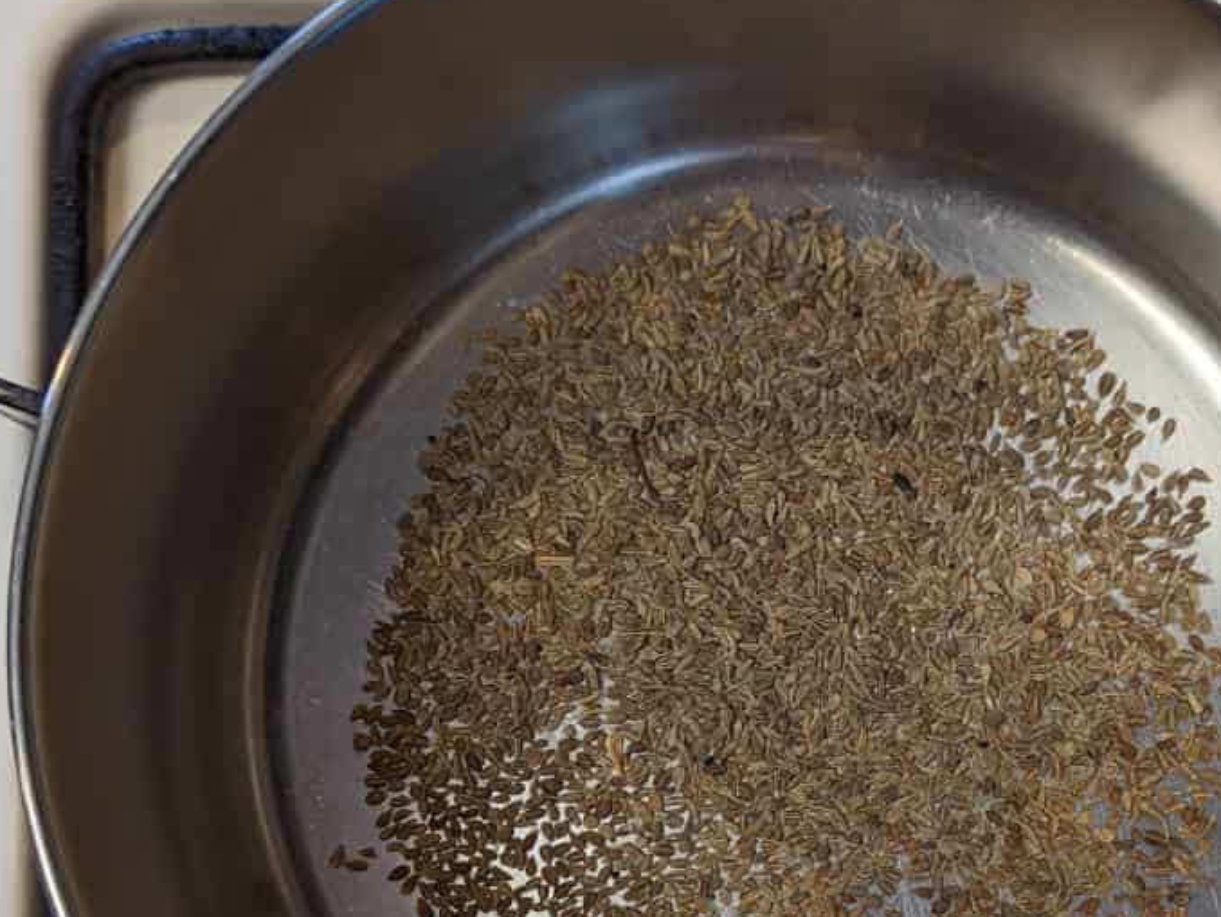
> Find the depth of the pile of seed. Use a full sentence.
The distance between the lens and the pile of seed is 0.370 m.
> Tell me the distance from the camera to the pan interior located at x=294, y=555. Use a full sentence.
Relative to the camera, the pan interior located at x=294, y=555 sits at a depth of 0.379 m.
